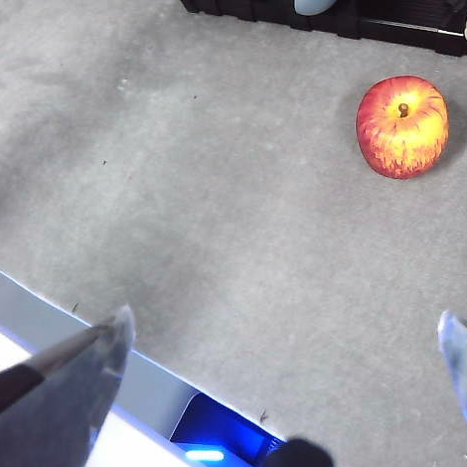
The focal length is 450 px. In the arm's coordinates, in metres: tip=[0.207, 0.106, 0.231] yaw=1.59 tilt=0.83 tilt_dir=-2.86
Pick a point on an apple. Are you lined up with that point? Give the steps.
Apple: at (402, 113)
Spot straight below the gripper: (368, 392)
Gap right in the image ≈ 0.044 m
Gap up in the image ≈ 0.191 m
Image right, in the arm's axes = (cos(yaw), sin(yaw)) = (cos(1.59), sin(1.59)) = (-0.019, 1.000)
Image up, in the arm's axes = (-sin(yaw), cos(yaw)) = (-1.000, -0.019)
Move = gap right · image right + gap up · image up = 0.044 · (-0.019, 1.000) + 0.191 · (-1.000, -0.019) = (-0.192, 0.040) m
Target = tip + move = (0.207, 0.106) + (-0.192, 0.040) = (0.015, 0.146) m
Distance to move = √((-0.192)² + 0.040²) = 0.196 m
Lined up (within 0.02 m)? 0.196 ≥ 0.02, so no
